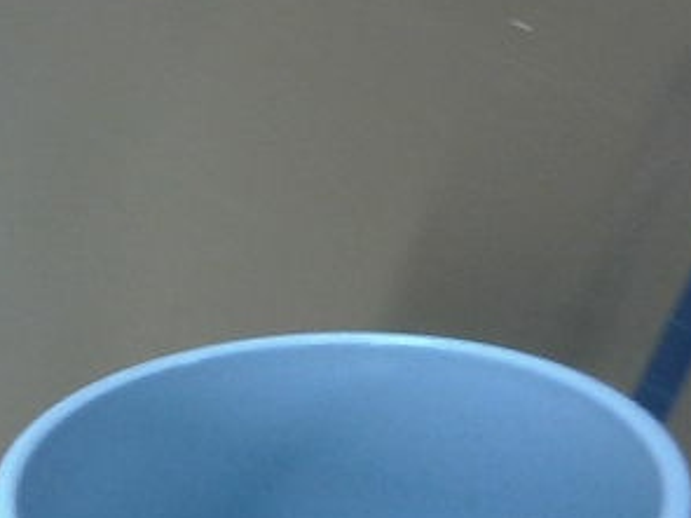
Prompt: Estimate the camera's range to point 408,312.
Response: approx. 0.252 m

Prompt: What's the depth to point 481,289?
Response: approx. 0.254 m

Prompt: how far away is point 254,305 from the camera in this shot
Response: approx. 0.247 m

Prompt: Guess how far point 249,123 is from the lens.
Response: approx. 0.243 m

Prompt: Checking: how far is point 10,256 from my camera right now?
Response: approx. 0.239 m

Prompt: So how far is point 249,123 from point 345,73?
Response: approx. 0.024 m

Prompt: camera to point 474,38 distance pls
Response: approx. 0.248 m

